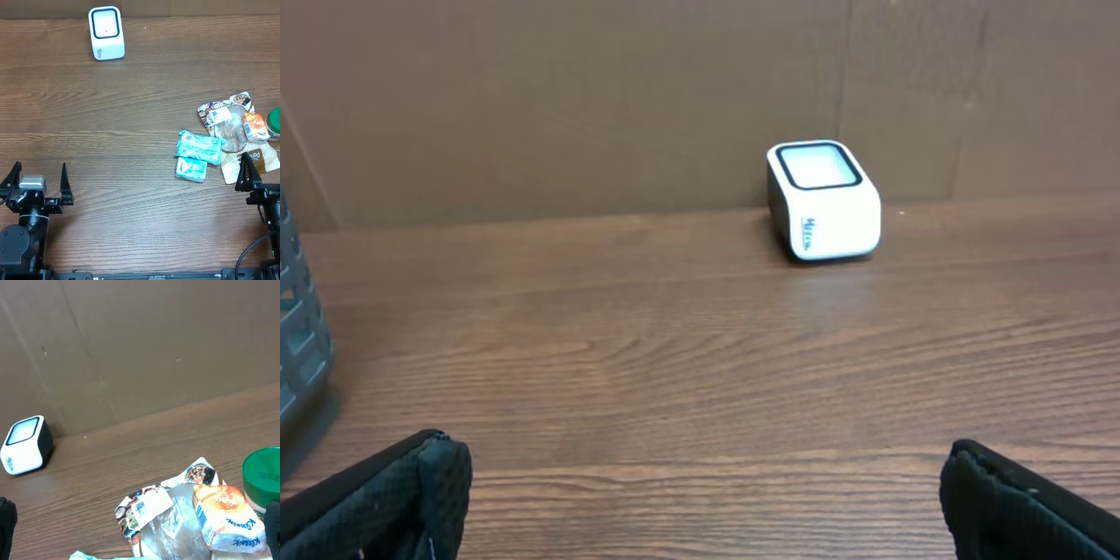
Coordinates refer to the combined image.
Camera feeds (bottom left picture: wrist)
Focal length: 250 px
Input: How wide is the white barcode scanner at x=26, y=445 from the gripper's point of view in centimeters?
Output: roughly 11.9 cm
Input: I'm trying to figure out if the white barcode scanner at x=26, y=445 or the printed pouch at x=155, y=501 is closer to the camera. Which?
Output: the printed pouch
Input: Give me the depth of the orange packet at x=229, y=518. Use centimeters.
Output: roughly 23.2 cm
